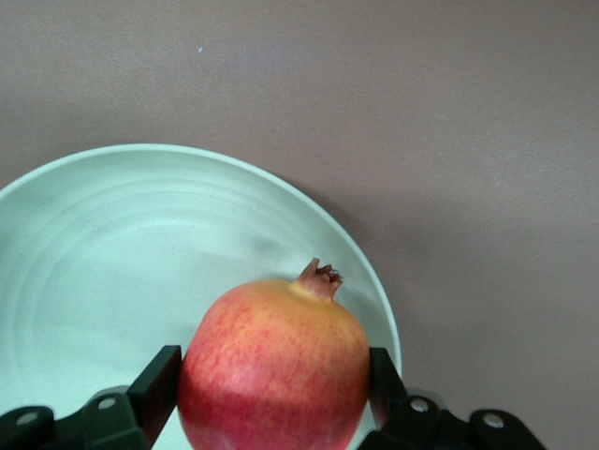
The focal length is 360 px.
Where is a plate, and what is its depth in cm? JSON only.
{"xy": [124, 238], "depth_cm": 17.4}
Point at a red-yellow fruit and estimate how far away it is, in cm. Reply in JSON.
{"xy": [275, 369], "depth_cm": 12.4}
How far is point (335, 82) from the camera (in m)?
0.17
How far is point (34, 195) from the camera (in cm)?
15.8
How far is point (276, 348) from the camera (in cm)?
12.8
